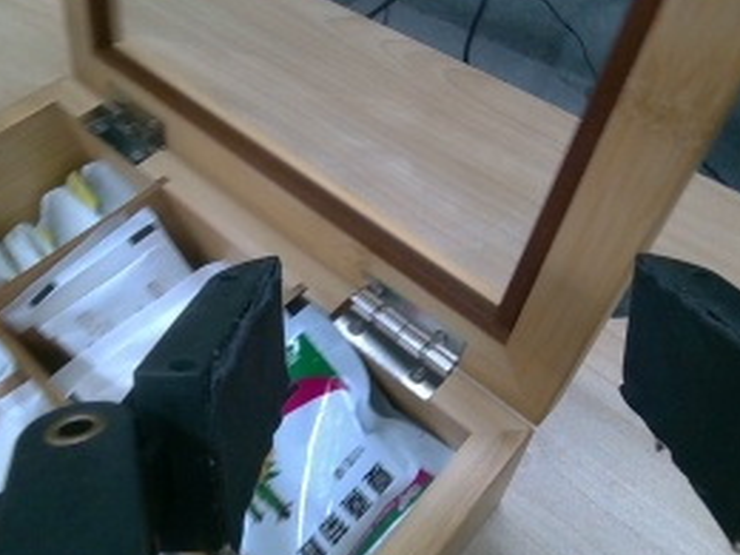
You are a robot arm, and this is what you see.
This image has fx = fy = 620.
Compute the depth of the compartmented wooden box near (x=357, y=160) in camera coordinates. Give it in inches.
I'd estimate 12.8 inches.

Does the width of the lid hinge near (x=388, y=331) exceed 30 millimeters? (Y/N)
N

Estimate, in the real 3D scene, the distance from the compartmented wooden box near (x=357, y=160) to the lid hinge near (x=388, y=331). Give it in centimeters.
About 16.0 centimeters apart.

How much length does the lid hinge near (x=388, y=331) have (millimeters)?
Looks like 36 millimeters.

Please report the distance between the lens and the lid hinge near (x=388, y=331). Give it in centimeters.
Maybe 18.2 centimeters.

